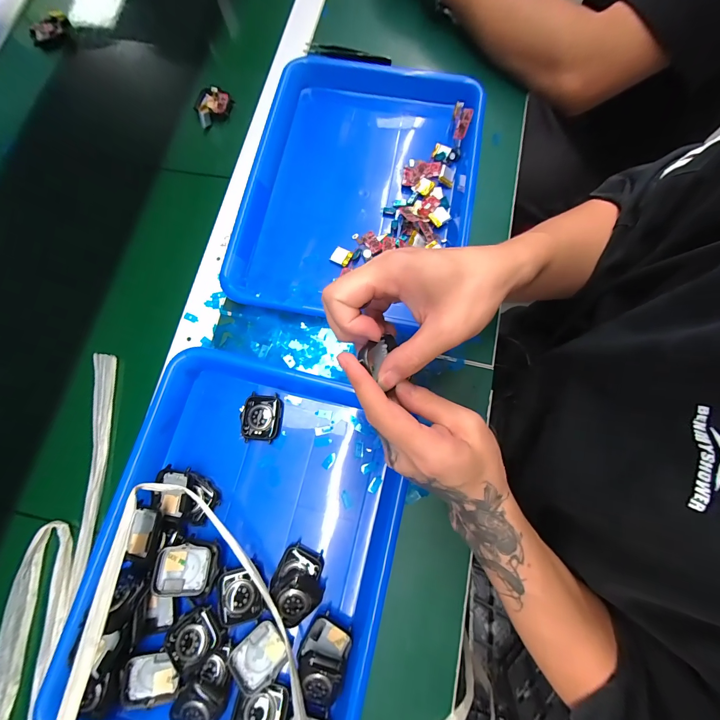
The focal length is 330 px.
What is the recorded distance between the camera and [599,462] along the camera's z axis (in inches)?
10.28

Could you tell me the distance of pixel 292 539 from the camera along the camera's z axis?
1.007 ft

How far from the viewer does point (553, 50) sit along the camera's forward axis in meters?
0.373

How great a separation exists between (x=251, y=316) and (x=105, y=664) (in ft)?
1.048

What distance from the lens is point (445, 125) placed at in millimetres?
421

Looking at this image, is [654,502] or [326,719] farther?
[326,719]

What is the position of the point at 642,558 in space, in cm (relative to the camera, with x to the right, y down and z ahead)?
(17.9, 12.6, 20.9)

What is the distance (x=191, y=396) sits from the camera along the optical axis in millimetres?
330

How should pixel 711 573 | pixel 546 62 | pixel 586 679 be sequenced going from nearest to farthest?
1. pixel 711 573
2. pixel 586 679
3. pixel 546 62

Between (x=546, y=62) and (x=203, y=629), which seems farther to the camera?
(x=546, y=62)

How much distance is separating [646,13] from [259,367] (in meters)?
0.525

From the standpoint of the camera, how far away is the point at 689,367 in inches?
8.14

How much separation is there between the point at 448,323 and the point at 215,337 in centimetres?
25.9

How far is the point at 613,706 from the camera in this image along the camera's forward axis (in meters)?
0.227

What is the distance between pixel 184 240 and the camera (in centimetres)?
47.6

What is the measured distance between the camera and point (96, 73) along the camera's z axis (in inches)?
19.67

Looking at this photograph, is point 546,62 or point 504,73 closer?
point 546,62

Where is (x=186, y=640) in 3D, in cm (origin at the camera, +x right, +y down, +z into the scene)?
(-14.2, 22.8, 26.7)

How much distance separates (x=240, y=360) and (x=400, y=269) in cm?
19.7

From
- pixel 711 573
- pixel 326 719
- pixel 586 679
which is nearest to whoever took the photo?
pixel 711 573

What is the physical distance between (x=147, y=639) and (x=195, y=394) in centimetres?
20.9

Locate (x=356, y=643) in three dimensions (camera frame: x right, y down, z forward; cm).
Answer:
(-0.3, 24.3, 28.1)

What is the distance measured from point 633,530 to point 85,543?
0.449 meters
